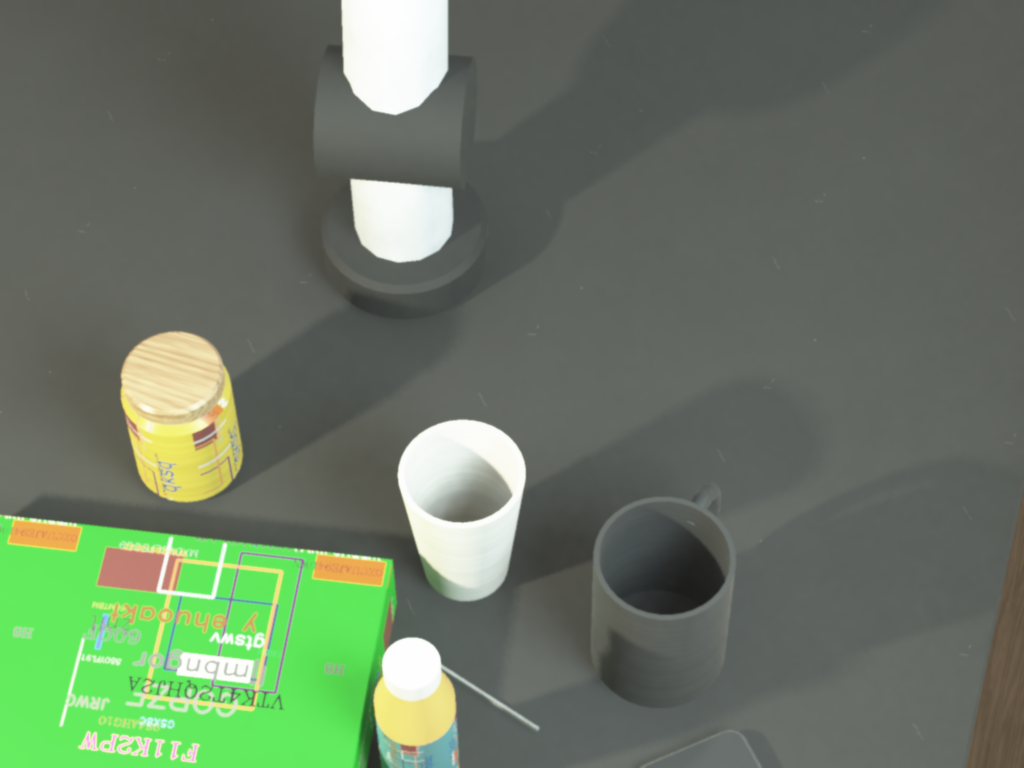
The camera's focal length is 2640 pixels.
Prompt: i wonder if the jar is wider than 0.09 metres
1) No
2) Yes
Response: 1

